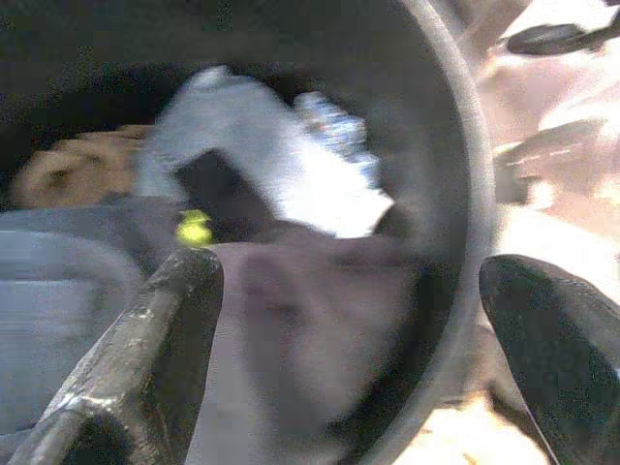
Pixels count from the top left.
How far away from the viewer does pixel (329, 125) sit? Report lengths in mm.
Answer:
333
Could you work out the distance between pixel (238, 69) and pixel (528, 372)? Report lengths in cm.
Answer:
32
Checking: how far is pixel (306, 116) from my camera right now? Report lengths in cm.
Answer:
34
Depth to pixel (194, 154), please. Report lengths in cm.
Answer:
32
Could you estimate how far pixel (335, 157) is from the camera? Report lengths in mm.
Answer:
334
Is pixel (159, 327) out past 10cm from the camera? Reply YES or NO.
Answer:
NO
